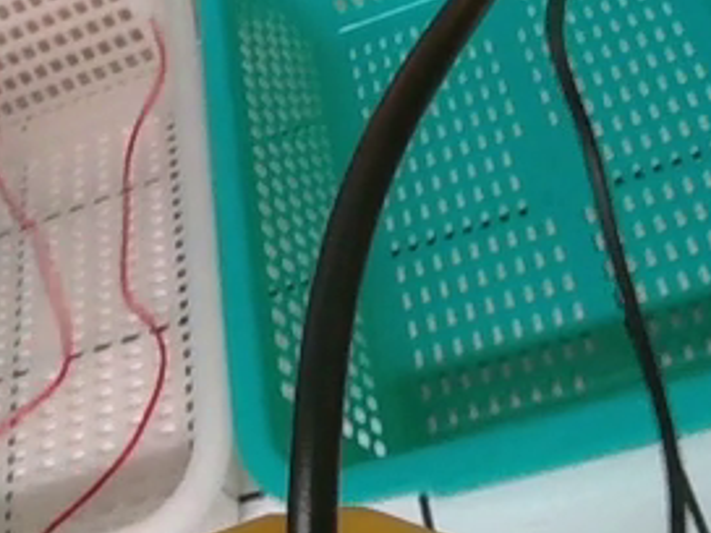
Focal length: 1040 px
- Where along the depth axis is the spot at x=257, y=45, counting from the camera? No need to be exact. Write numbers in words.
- Forty-nine centimetres
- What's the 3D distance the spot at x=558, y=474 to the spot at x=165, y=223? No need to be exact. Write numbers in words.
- Twenty-five centimetres
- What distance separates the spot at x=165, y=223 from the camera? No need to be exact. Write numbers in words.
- Fifty-five centimetres
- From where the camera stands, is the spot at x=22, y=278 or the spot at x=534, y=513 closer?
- The spot at x=534, y=513
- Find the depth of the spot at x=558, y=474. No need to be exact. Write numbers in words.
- Forty-two centimetres
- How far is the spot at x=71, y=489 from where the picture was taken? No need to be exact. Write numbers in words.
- Forty-eight centimetres
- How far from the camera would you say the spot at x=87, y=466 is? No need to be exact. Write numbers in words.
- Forty-nine centimetres
